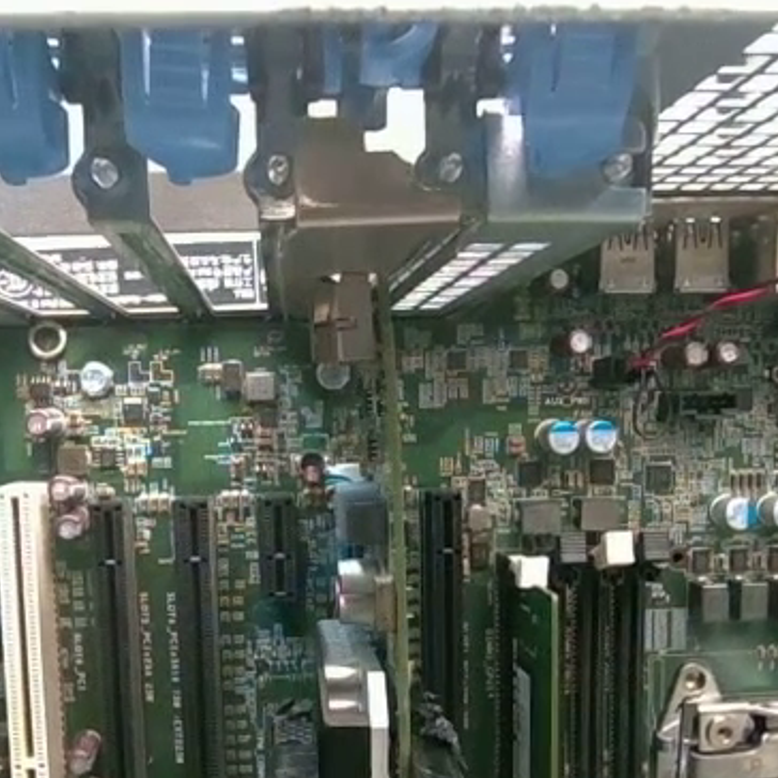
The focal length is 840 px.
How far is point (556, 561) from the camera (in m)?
0.198
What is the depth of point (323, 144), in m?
0.099
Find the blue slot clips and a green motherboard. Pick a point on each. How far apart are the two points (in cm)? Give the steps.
Blue slot clips: at (180, 97), depth ≈ 8.7 cm
Green motherboard: at (663, 518), depth ≈ 21.6 cm
Offset in the image plane ≈ 11.4 cm
Depth offset = 21.6 − 8.7 = 12.9 cm
Straight-line distance = √(offset in the image plane² + depth offset²) = √(11.4² + 12.9²) = 17.2 cm
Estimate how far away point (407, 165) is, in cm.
10.1
